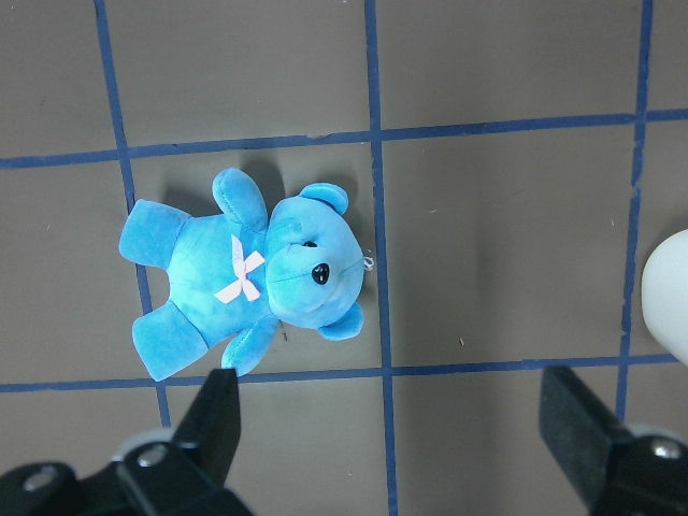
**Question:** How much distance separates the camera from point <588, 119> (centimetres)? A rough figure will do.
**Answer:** Approximately 45 centimeters.

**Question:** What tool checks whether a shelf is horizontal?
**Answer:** a spirit level

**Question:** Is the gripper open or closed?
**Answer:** open

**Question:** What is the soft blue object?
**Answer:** a teddy bear

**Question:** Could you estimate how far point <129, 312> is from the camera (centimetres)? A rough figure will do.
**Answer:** I'd estimate 49 centimeters.

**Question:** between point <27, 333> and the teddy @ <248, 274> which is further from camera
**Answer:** My answer is point <27, 333>.

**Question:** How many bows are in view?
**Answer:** one

